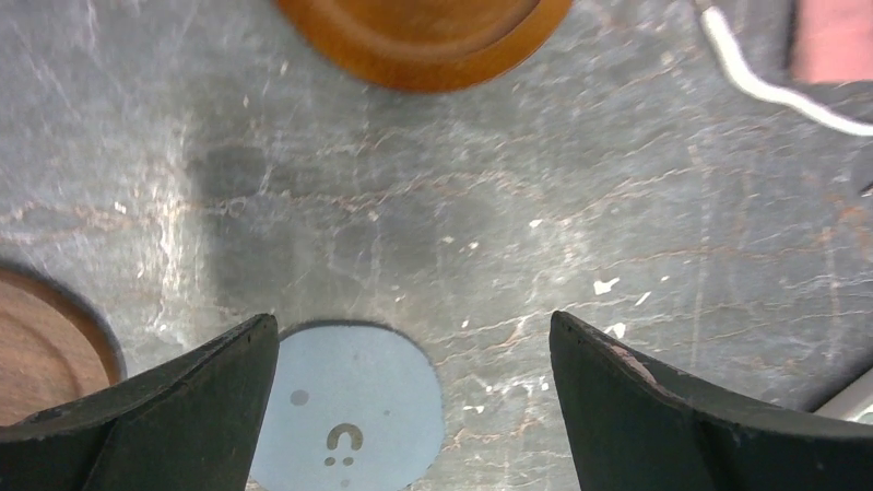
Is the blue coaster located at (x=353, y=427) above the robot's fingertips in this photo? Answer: No.
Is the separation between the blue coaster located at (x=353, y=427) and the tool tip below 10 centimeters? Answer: yes
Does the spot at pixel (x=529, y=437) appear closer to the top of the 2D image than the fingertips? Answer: No.
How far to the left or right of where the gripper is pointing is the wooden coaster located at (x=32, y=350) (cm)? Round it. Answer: 12 centimeters left, more or less.
